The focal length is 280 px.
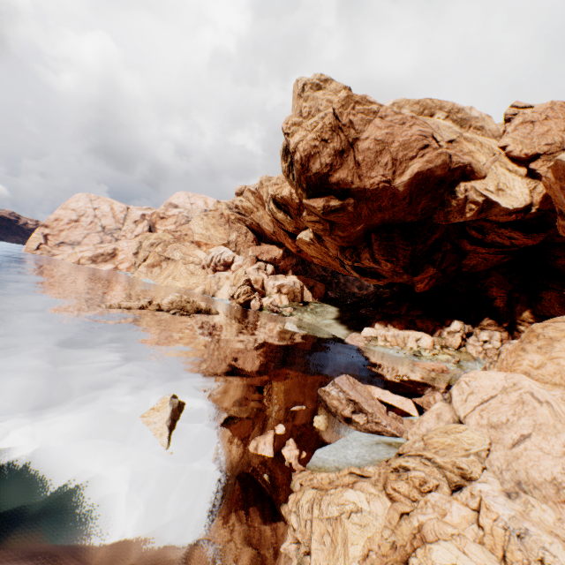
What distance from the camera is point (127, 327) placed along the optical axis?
91.7ft

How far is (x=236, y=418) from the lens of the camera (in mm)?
14852

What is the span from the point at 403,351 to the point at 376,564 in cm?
3956

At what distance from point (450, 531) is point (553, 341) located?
28.0 ft

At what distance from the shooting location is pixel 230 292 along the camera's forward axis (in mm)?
63406

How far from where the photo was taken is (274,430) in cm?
1440

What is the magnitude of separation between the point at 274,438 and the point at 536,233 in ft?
140

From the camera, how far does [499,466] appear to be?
7359 millimetres

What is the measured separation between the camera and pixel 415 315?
4806 centimetres

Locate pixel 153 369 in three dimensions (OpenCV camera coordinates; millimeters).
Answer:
(-8698, 5848, 19000)

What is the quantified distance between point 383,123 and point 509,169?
17143 millimetres

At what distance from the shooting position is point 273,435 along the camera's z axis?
12.9m

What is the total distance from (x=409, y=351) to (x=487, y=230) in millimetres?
19852

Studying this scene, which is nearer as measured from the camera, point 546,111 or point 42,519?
point 42,519

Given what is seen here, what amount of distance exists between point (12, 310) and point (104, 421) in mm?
22523

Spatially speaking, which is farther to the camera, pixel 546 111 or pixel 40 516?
pixel 546 111

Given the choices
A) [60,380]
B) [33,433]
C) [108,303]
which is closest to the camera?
[33,433]

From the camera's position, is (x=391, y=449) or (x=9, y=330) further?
(x=9, y=330)

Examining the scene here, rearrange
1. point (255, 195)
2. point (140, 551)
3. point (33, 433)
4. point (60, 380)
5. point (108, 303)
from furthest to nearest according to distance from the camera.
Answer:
point (255, 195) > point (108, 303) > point (60, 380) > point (33, 433) > point (140, 551)

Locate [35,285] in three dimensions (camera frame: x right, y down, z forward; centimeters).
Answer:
(-3540, 44, 4053)

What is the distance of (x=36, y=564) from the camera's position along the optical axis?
257 inches

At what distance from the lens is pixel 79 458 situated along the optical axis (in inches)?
392

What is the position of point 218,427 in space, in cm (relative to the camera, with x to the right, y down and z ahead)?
(-308, 699, 1360)
